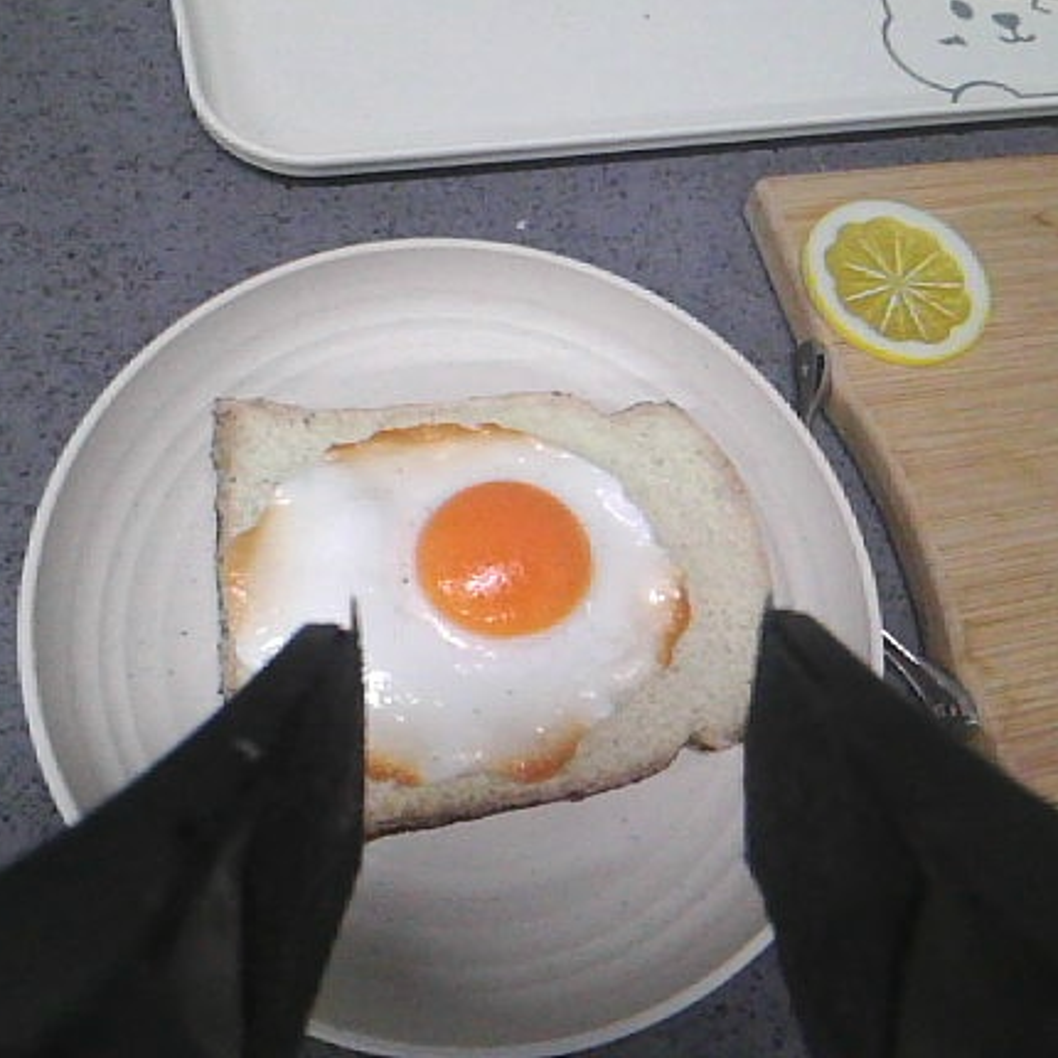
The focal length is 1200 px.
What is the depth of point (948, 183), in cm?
39.0
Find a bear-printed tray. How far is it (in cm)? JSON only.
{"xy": [372, 23], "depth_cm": 39.6}
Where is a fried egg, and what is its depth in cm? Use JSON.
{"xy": [515, 591], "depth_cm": 27.9}
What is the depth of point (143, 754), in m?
0.265
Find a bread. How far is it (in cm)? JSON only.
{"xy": [668, 466], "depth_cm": 31.1}
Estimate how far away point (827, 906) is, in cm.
9.5
